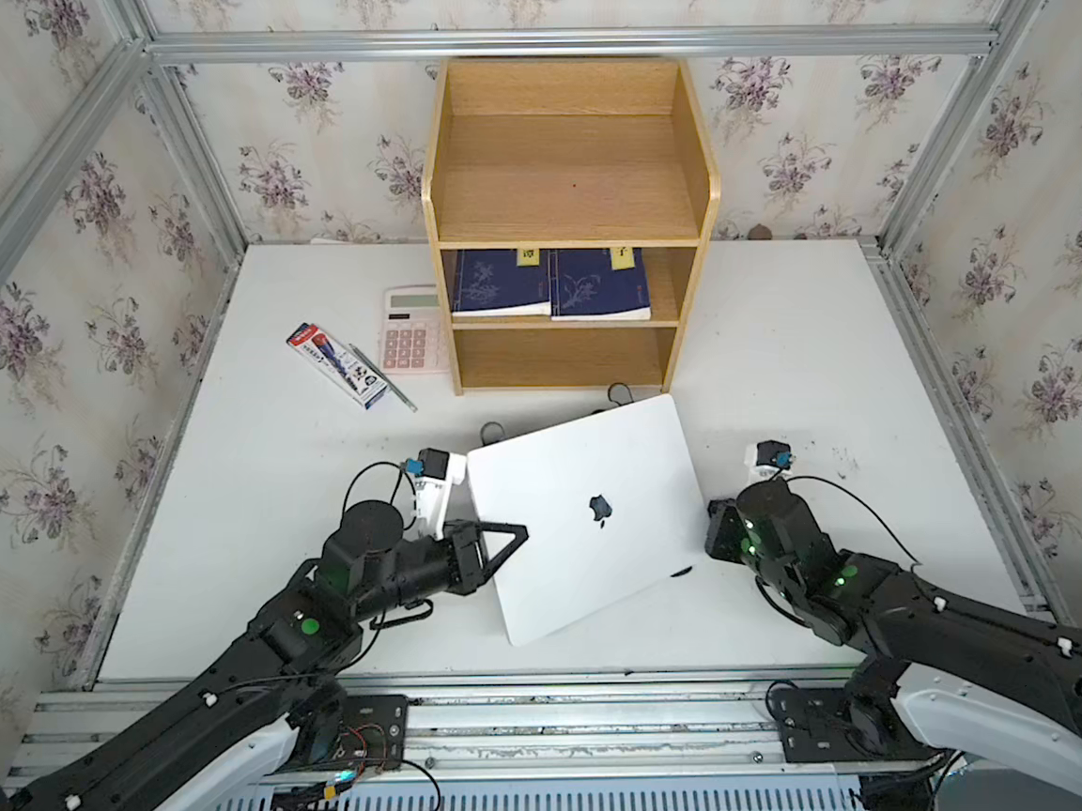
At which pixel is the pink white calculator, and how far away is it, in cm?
(412, 330), 108.1 cm
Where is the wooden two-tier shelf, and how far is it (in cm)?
(569, 216), 80.2 cm
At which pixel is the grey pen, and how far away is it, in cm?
(356, 351), 107.5 cm
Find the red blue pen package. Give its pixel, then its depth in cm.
(351, 376), 103.0 cm
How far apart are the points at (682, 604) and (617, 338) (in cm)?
39.3
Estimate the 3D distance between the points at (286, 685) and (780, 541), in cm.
46.4
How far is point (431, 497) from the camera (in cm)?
72.1
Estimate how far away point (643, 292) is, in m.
0.907
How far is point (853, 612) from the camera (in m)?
0.606
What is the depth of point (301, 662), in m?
0.572
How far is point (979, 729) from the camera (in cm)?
55.9
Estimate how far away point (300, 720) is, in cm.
62.1
